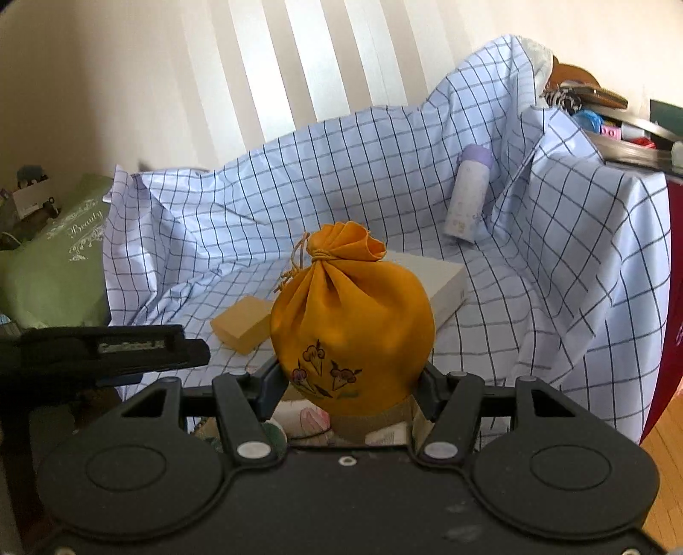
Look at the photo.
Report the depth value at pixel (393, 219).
Roughly 64.1 cm
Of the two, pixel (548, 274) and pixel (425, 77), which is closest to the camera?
Pixel (548, 274)
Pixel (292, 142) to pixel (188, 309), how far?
Roughly 39.1 cm
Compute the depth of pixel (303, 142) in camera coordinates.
Roughly 60.8 cm
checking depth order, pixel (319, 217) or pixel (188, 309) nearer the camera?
Pixel (188, 309)
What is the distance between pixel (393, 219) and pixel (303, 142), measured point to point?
Roughly 24.5 cm
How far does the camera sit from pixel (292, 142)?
Roughly 60.9 cm
